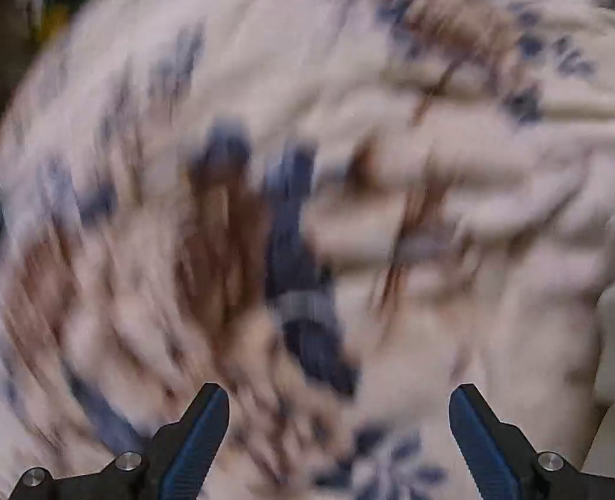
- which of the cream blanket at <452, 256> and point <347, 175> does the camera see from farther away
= point <347, 175>
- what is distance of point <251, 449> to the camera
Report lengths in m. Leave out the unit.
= 0.184
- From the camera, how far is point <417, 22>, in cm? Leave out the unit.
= 24.7
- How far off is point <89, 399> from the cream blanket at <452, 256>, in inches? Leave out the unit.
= 10.6
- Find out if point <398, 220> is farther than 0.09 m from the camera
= yes
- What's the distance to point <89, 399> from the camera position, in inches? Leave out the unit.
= 8.6
